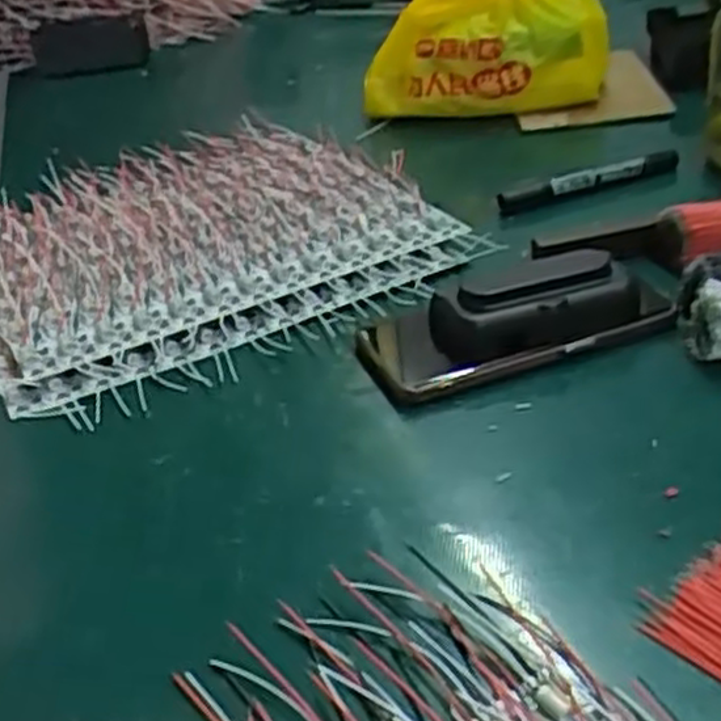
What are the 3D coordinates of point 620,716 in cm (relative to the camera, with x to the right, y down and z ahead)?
(8.5, 11.7, 31.0)

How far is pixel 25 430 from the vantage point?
48.7 cm

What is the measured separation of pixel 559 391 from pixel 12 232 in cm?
40.4

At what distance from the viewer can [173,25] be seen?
1129mm

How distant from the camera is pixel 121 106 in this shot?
42.81 inches

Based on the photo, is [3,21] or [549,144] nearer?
[549,144]

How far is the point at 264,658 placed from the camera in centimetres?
34.0

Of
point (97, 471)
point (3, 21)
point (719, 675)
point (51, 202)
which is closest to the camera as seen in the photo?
point (719, 675)

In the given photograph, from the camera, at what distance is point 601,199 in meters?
0.659

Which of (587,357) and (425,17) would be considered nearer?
(587,357)

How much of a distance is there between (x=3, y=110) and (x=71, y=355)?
0.737 metres

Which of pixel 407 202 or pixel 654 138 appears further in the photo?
pixel 654 138

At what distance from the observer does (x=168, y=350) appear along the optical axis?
1.736 ft

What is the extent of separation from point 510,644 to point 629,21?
83.9 cm

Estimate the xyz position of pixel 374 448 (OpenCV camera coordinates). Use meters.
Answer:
(0.007, 0.043, 0.451)

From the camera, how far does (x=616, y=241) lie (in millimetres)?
573

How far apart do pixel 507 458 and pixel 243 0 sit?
3.034 ft

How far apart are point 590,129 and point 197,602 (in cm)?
54.5

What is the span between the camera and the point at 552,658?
32.9cm

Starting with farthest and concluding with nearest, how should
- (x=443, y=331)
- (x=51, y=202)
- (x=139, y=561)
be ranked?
(x=51, y=202) → (x=443, y=331) → (x=139, y=561)

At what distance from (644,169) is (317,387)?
312 mm

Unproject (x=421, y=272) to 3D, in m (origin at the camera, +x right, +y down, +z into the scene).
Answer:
(0.037, -0.055, 0.579)

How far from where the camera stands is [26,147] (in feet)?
3.836
